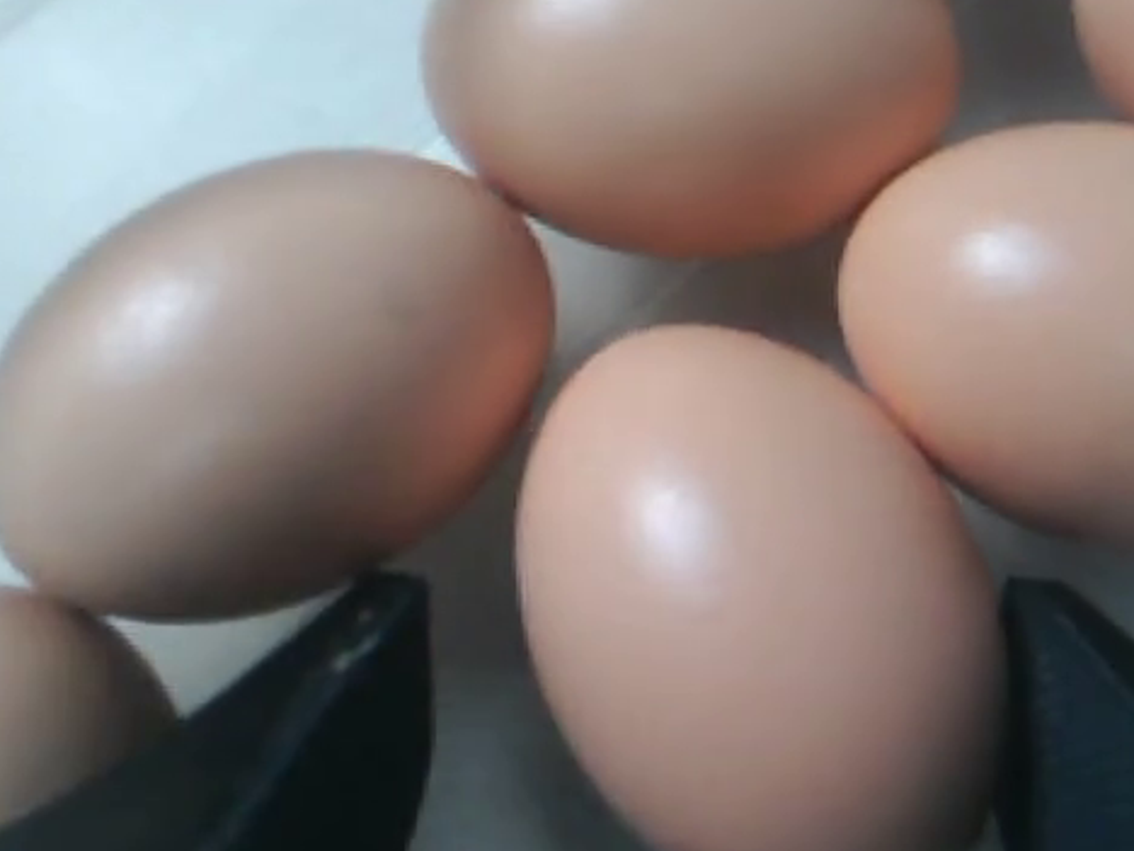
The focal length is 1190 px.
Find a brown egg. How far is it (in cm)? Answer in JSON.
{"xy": [762, 597], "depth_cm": 10.3}
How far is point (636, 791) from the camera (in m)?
0.10
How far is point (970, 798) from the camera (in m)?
0.10
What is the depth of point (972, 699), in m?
0.10
